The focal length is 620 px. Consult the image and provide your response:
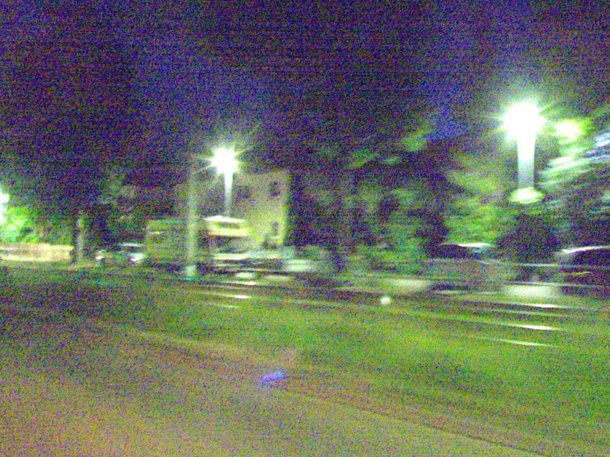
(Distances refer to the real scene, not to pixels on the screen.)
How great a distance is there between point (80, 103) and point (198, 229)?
1217 centimetres

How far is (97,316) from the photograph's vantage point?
1067 cm

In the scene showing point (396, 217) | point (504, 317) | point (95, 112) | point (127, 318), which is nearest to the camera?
point (127, 318)

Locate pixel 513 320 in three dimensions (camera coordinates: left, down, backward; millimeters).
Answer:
(-3739, 1608, -10702)

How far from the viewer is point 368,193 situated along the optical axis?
27191 millimetres

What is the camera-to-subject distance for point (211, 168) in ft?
171

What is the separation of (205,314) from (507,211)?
2084 cm

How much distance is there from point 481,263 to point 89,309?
10449mm

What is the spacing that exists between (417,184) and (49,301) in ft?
62.4

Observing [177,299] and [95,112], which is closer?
[177,299]

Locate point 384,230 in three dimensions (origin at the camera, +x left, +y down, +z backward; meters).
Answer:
(-3.73, 0.12, -28.46)

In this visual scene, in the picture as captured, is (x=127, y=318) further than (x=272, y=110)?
No

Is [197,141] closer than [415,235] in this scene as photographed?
Yes

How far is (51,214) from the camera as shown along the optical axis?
58.7 metres

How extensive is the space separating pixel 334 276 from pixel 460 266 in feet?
16.5

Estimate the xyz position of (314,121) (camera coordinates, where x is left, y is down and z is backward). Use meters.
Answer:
(-0.40, -3.64, -21.96)

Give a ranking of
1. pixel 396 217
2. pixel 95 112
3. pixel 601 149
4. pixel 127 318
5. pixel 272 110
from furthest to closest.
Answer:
pixel 95 112 > pixel 396 217 > pixel 272 110 > pixel 601 149 > pixel 127 318

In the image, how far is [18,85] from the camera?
3581 cm

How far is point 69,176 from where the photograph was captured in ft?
133

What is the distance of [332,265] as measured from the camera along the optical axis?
21.0m

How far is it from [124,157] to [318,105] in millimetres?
18802

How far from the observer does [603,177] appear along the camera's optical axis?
19893mm

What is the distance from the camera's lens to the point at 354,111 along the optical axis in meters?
23.4
